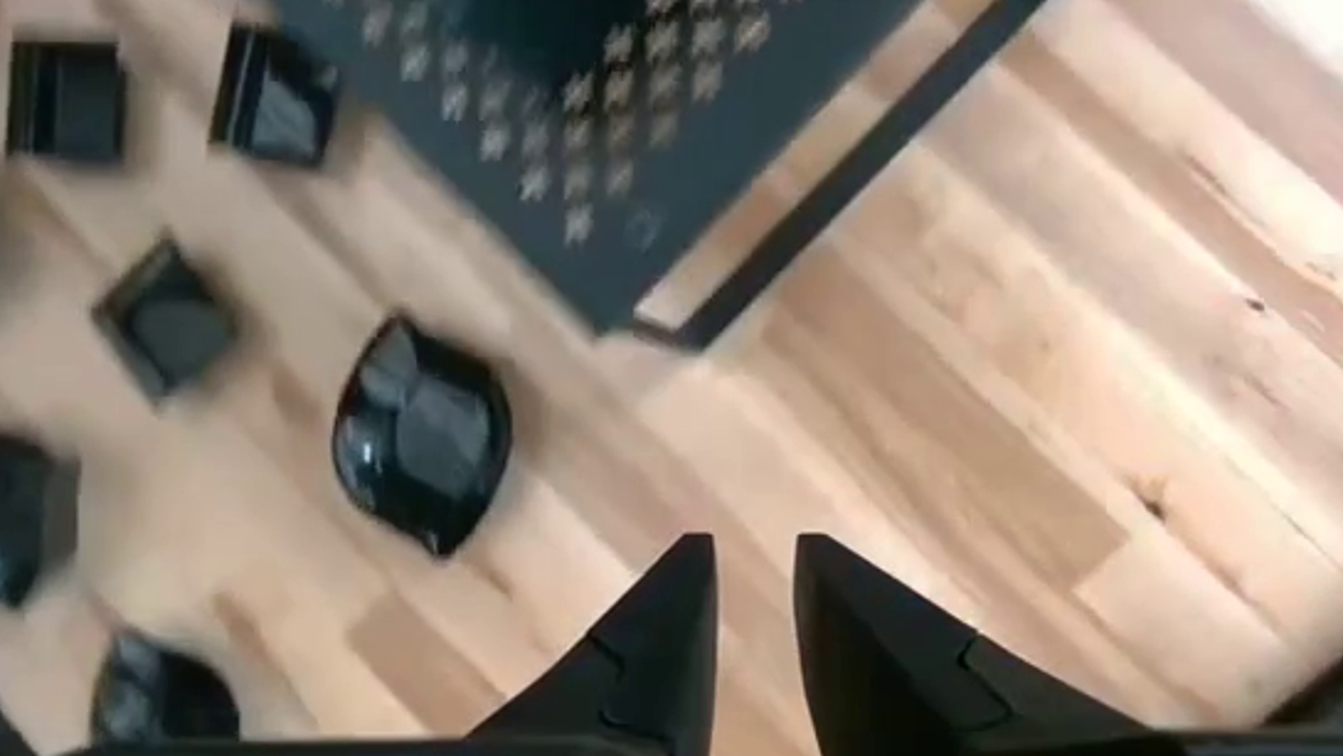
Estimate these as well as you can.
To grasp the round plate, the gripper must open about 8.0cm.
